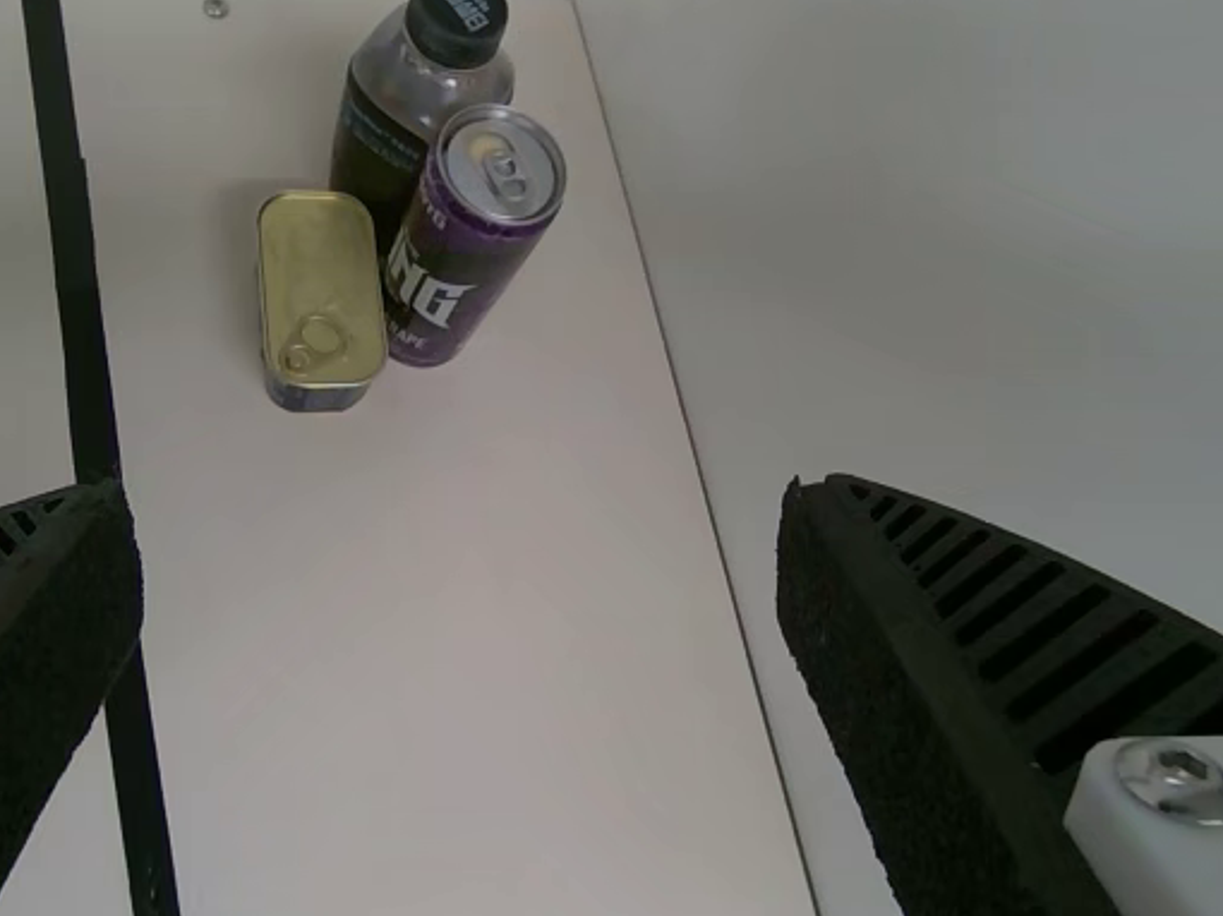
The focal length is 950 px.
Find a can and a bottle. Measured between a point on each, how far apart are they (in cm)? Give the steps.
Can: pixel (495, 171), depth ≈ 37.2 cm
Bottle: pixel (432, 61), depth ≈ 38.4 cm
Gap in the image plane ≈ 5.5 cm
Depth gap = 38.4 - 37.2 = 1.2 cm
Distance = sqrt(gap in the image plane^2 + depth gap^2) = sqrt(5.5^2 + 1.2^2) = 5.6 cm
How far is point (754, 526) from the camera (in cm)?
50.7
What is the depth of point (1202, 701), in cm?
7.1
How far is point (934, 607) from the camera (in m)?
0.087
